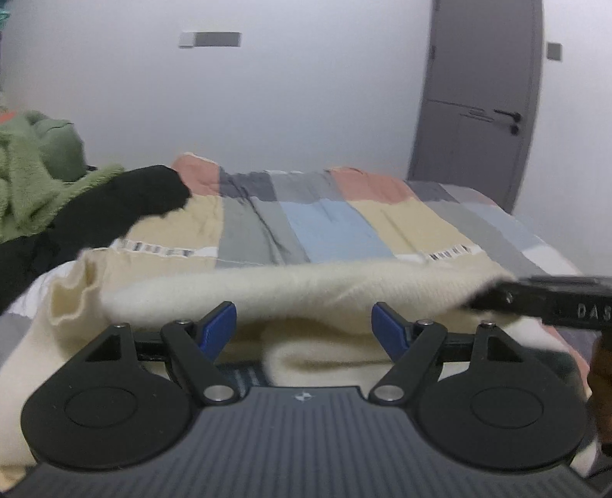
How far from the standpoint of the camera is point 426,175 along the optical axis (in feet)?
6.252

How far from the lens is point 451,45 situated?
1434 millimetres

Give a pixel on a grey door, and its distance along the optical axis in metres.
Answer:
(479,113), 1.413 metres

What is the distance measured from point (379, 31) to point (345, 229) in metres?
1.514

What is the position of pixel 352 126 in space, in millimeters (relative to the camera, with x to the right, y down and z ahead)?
(274, -727, 1619)

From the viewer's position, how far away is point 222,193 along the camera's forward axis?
28.30 inches

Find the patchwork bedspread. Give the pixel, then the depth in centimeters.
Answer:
[328, 225], 56.3 centimeters

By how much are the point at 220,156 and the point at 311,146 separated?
1.757ft

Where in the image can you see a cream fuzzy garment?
[305, 283]

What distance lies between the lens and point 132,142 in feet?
4.784

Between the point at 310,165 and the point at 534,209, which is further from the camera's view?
the point at 310,165

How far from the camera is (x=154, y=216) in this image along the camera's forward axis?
55.7 centimetres

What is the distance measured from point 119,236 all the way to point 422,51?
1.915 meters

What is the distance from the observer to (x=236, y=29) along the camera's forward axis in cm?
120.3

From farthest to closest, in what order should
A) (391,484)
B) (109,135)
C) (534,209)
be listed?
(109,135) → (534,209) → (391,484)

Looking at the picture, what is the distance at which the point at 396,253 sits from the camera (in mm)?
484

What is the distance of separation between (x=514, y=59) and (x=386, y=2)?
83.2 centimetres

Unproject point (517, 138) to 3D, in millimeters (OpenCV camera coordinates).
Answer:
(1128, -586, 1161)

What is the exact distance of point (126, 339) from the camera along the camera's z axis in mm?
77
